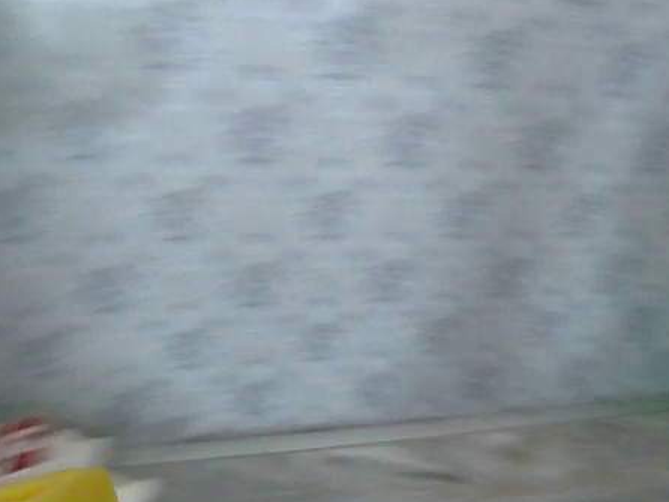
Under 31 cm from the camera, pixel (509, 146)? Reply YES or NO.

NO

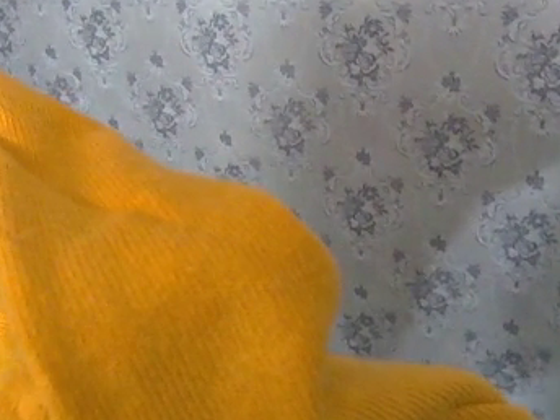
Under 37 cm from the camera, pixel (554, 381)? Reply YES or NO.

NO

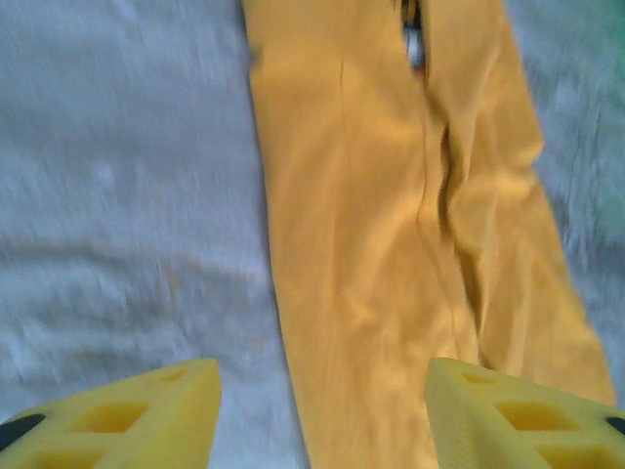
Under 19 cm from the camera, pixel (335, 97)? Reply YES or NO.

NO

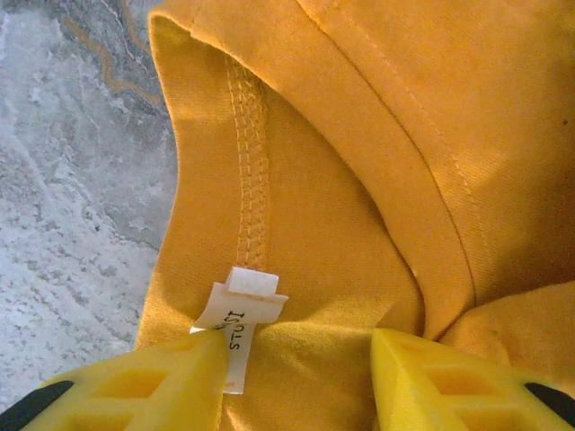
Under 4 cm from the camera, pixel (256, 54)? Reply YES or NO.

NO

